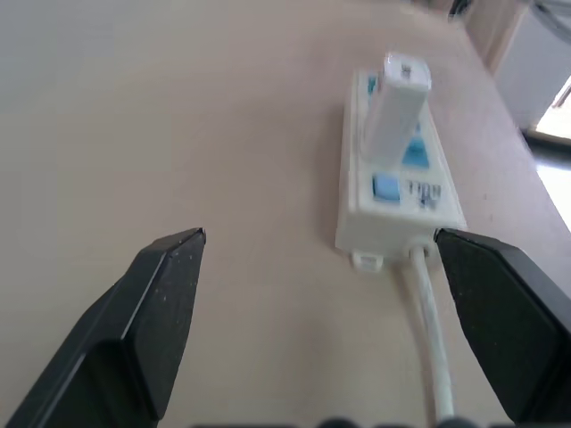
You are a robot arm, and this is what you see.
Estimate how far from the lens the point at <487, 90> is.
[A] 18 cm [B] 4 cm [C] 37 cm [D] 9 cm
[C] 37 cm
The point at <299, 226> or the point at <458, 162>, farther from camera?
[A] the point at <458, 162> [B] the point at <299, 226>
[A] the point at <458, 162>
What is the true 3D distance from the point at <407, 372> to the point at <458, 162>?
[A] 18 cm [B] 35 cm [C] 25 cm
[A] 18 cm
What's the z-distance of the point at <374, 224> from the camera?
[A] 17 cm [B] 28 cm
[A] 17 cm
